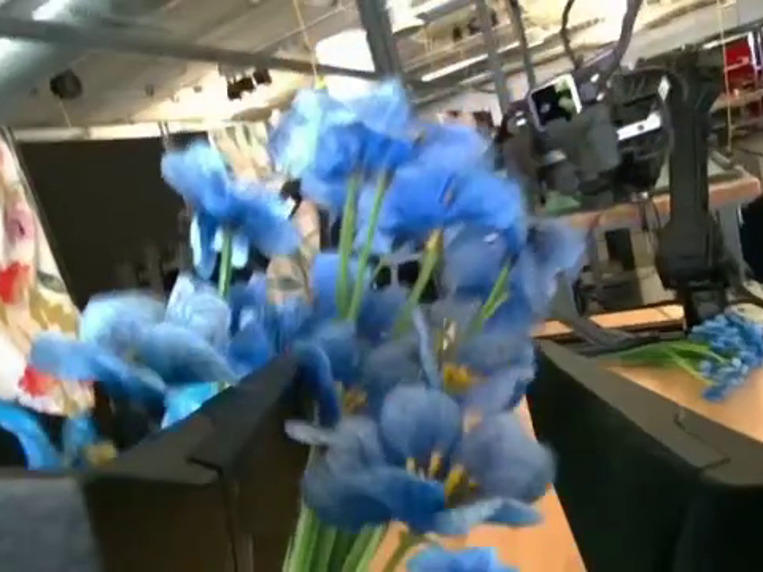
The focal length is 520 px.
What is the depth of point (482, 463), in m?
0.093
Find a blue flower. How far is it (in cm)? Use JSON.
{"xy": [418, 474], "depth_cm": 9.1}
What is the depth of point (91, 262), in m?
1.905
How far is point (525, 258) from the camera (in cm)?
10.5
